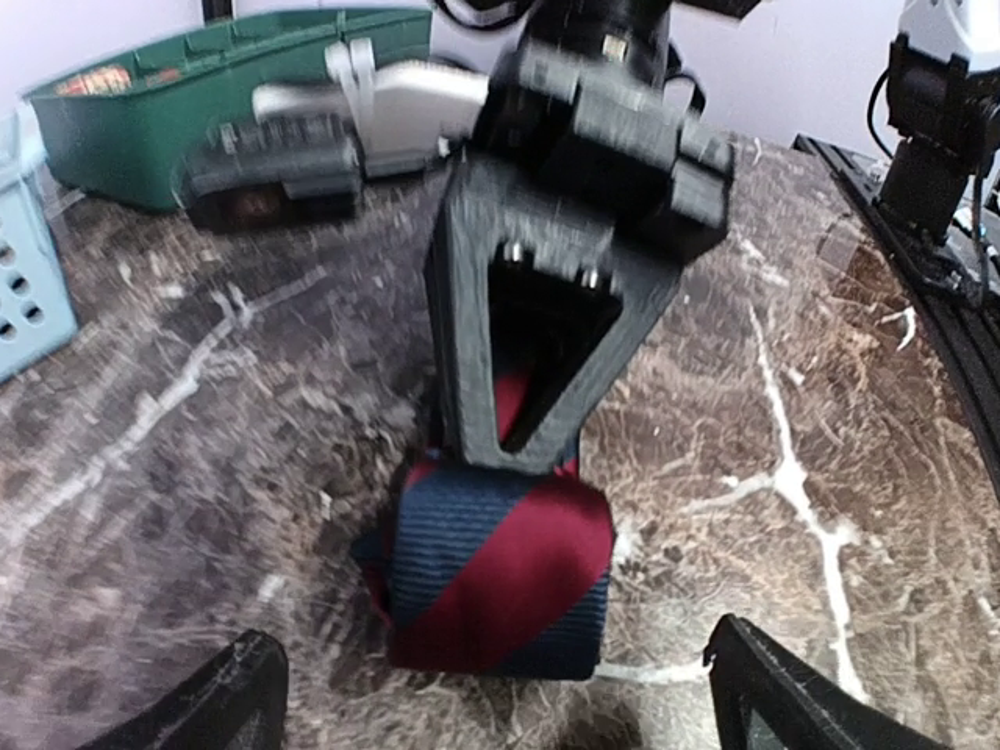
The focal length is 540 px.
What is the two-direction offset between the gripper axis and the green tray at (116, 147)?
=> Needs 22.4 cm left and 11.2 cm up to point at the green tray at (116, 147).
Give the depth of the green tray at (116, 147) relative to the camera.
=> The depth is 24.6 cm.
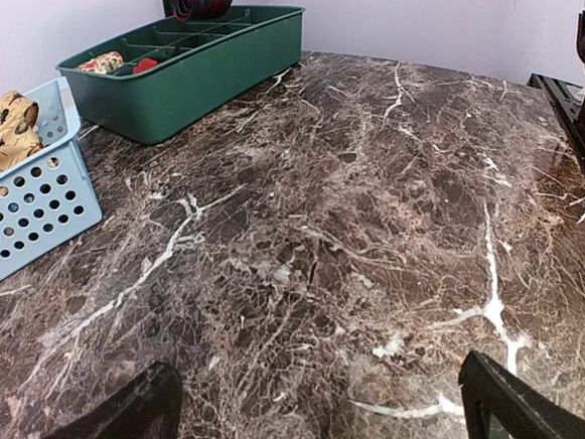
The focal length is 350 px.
What is the two-direction offset between the gripper axis and the blue basket at (47, 196)?
=> Needs 19.7 cm left and 0.7 cm up to point at the blue basket at (47, 196).
Give the depth of the green tray at (220, 56) relative to the camera.
=> The depth is 34.8 cm.
